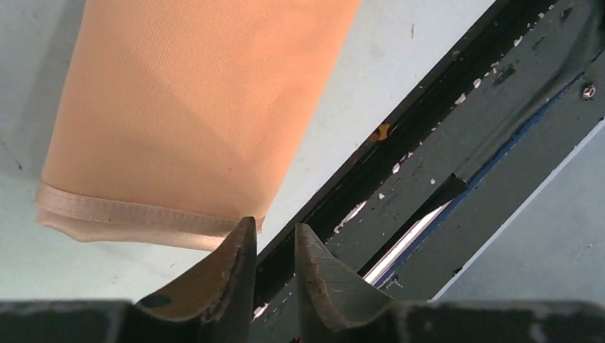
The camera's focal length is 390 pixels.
**Question:** When you look at this picture and think about how far things are from the camera, which would you say is nearer, the spot at pixel x=179, y=294 or the spot at pixel x=425, y=280?
**Answer:** spot at pixel x=179, y=294

**Question:** What distance is the spot at pixel x=483, y=159 from the camera at, in centimetres? Number only.
**Answer:** 25.7

**Question:** I'd like the distance from the camera to the spot at pixel x=75, y=35. Use centimetres. Number only.
**Answer:** 12.7

**Question:** need distance the spot at pixel x=259, y=330 to the spot at pixel x=513, y=202
Use centimetres. Number only.
**Answer:** 20.3

**Question:** What's the camera's distance to the spot at pixel x=513, y=202, in centimetres? Number only.
**Answer:** 28.8

